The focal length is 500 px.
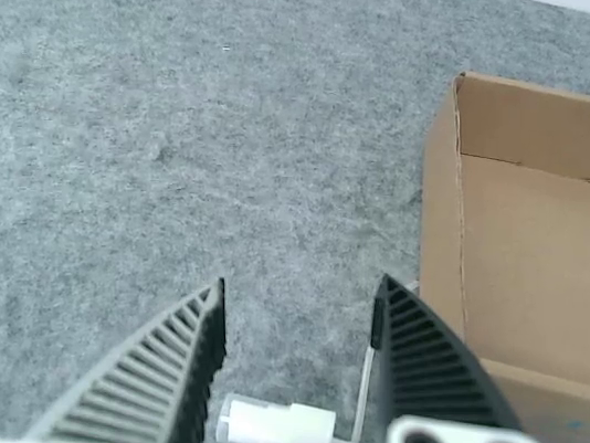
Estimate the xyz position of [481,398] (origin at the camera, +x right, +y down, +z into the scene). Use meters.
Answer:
(0.031, 0.030, 0.086)

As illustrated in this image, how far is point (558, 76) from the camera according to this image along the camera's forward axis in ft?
1.327

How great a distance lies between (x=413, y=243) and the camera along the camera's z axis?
0.989ft

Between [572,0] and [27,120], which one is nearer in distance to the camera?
[27,120]

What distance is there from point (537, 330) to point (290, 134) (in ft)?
0.632

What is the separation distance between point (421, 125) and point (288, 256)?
14.6 centimetres

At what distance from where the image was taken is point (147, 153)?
1.045 feet

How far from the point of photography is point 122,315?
0.859 ft

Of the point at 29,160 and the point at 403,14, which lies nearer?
the point at 29,160

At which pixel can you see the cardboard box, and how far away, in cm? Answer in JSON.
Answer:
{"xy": [503, 134], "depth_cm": 32.1}

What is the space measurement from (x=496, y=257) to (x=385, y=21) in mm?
226

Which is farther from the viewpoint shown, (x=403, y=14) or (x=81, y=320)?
(x=403, y=14)

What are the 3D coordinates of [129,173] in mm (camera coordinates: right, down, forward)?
(-103, -30, 309)

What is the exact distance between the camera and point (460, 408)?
0.084 metres

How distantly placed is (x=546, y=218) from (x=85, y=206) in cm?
28.5

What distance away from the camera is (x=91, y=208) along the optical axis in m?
0.294

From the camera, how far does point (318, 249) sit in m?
0.296

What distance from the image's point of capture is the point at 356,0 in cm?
42.8
